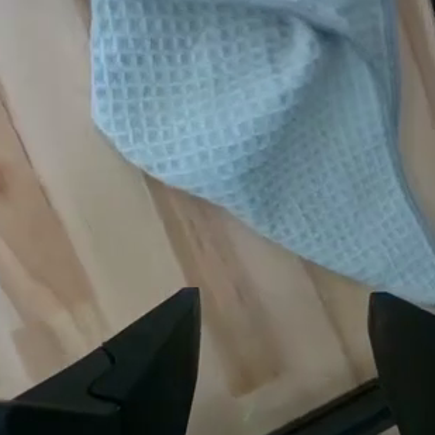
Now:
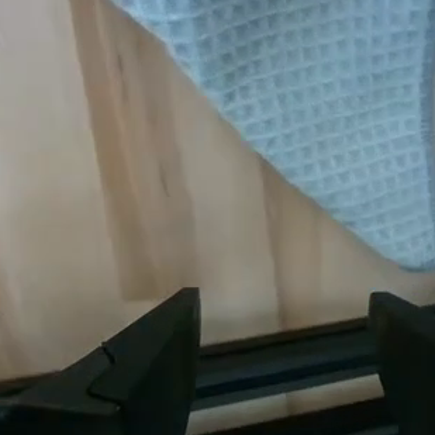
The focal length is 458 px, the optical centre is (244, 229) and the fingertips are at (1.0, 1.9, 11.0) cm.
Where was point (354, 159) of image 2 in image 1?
[368, 240]
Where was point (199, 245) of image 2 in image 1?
[276, 335]
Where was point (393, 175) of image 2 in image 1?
[399, 241]
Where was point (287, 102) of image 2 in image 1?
[311, 217]
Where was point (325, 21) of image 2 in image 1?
[320, 159]
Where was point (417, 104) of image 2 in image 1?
[398, 189]
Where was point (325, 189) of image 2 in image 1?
[355, 267]
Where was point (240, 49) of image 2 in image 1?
[272, 195]
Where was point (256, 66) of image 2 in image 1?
[284, 202]
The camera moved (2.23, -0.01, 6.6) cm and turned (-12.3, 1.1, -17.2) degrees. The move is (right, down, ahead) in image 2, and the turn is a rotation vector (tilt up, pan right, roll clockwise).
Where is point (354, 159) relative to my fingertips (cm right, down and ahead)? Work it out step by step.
Match in image 1: (368, 240)
Lens distortion: small
Without the rotation = (368, 240) rotated by (12.3, -1.1, 17.2) degrees = (366, 178)
Parallax in y = 178 - 159 = 19 px
Pixels from centre = 178 - 229 = -51 px
Depth = (focal length · move down - pixels from centre · move ahead) / parallax = (458 · (-0.01) - (-51) · 6.6) / 19 = (-4.58 - (-336.6)) / 19 = 332.02 / 19 = 17.5 cm
Right of the camera = (x - centre x) · depth / focal length = (354 - 244) · 17.5 / 458 = 4.2 cm
Down from the camera = (y - centre y) · depth / focal length = (159 - 229) · 17.5 / 458 = -2.7 cm
From the fingertips = (right, down, depth) - fingertips = (4.2, -2.7, 17.5) - (1.0, 1.9, 11.0) = (3.2, -4.6, 6.5) cm
Between the fingers? no
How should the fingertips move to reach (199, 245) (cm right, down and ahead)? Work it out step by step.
Match in image 1: (276, 335)
Lens distortion: small
Without the rotation = (276, 335) rotated by (12.3, -1.1, 17.2) degrees = (249, 239)
Parallax in x = 249 - 199 = 50 px
Pixels from centre = 249 - 244 = 5 px
Depth = (focal length · move right - pixels from centre · move ahead) / parallax = (458 · 2.23 - 5 · 6.6) / 50 = (1021.34 - 33) / 50 = 988.34 / 50 = 19.8 cm
Right of the camera = (x - centre x) · depth / focal length = (199 - 244) · 19.8 / 458 = -1.9 cm
Down from the camera = (y - centre y) · depth / focal length = (245 - 229) · 19.8 / 458 = 0.7 cm
From the fingertips = (right, down, depth) - fingertips = (-1.9, 0.7, 19.8) - (1.0, 1.9, 11.0) = (-2.9, -1.2, 8.8) cm
Between the fingers? no
